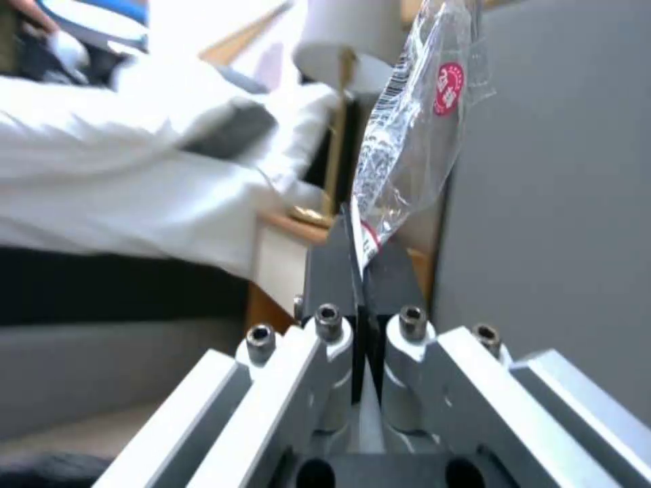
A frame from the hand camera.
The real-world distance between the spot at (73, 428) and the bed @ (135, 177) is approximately 43.9 cm.
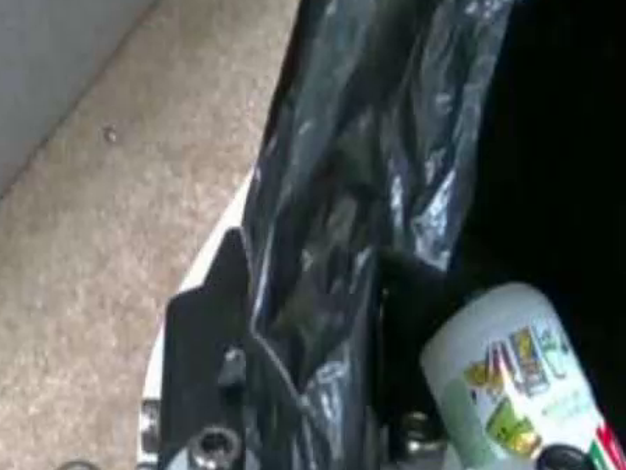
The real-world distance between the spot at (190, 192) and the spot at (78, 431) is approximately 14.7 cm.
